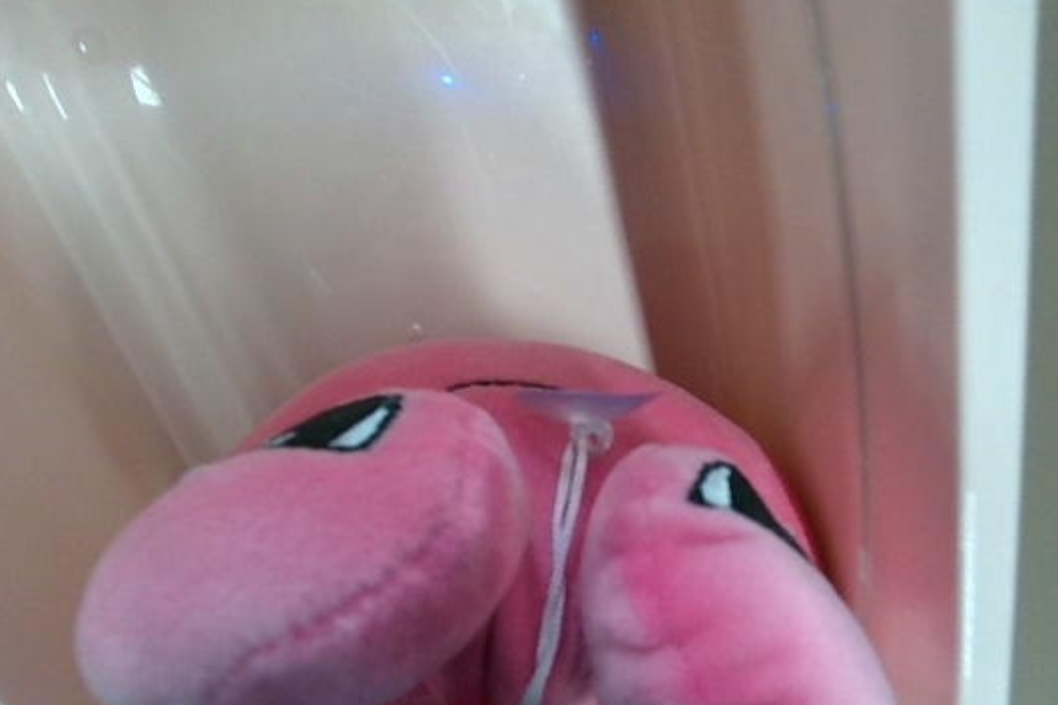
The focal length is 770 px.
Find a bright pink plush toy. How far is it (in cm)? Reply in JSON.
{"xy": [489, 544], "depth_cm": 11.1}
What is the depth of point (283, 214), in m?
0.23
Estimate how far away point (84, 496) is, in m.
0.26
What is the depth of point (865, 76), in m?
0.14
